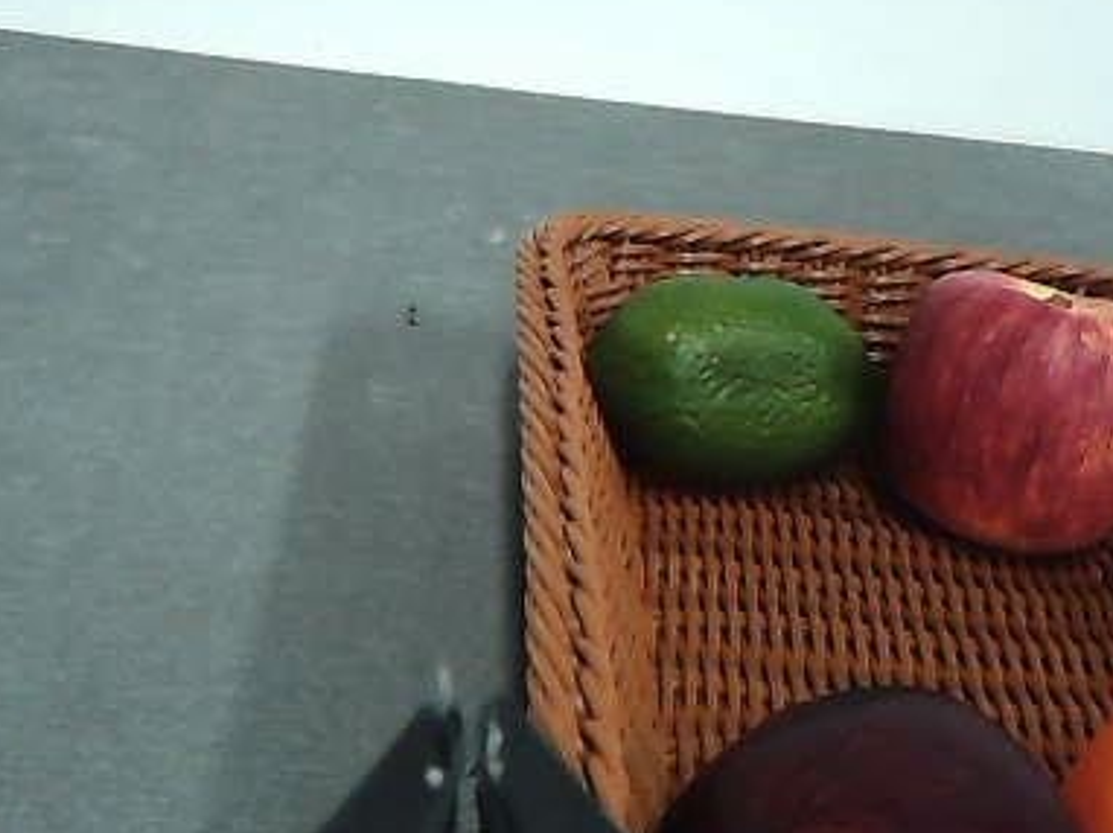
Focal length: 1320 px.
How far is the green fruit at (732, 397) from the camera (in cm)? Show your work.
Actual span ≈ 5.7 cm
Edge pixels: (732, 278), (732, 484)
Span in pixels = 484 - 278 = 206 px
Distance = focal length * actual span / span in pixels = 1320 * 5.7 / 206 = 36.5 cm
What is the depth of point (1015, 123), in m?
0.736
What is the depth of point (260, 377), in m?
0.425
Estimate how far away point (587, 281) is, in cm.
39.7
